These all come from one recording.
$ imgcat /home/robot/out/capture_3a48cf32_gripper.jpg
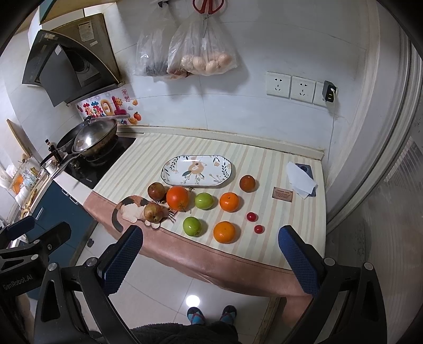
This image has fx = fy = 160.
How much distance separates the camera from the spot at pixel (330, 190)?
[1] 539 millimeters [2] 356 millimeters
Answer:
[1]
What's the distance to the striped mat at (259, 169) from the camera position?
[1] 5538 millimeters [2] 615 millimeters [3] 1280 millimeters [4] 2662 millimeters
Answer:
[2]
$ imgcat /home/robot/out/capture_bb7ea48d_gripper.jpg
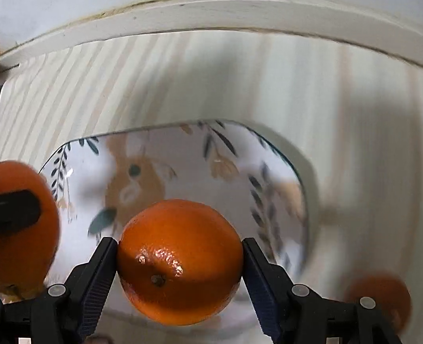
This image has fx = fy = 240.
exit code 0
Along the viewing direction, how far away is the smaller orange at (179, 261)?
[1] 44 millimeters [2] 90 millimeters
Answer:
[2]
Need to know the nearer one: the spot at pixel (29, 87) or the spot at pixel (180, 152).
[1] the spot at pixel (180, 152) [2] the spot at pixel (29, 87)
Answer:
[1]
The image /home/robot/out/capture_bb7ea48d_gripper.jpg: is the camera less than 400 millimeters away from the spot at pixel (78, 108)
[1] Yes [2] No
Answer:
[1]
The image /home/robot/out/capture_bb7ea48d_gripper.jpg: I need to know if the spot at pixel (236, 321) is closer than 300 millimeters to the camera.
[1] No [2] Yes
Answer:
[2]
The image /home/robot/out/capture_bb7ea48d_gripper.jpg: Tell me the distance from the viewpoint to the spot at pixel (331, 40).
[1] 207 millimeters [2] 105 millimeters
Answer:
[1]
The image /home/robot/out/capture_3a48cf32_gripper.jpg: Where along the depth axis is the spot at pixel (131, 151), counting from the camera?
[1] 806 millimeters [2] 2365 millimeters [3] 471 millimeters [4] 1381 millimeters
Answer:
[1]
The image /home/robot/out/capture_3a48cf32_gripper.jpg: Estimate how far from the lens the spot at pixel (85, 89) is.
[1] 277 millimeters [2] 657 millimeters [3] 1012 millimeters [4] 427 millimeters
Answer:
[2]
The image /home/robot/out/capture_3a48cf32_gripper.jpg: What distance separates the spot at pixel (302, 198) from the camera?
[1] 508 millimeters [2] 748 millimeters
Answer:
[1]
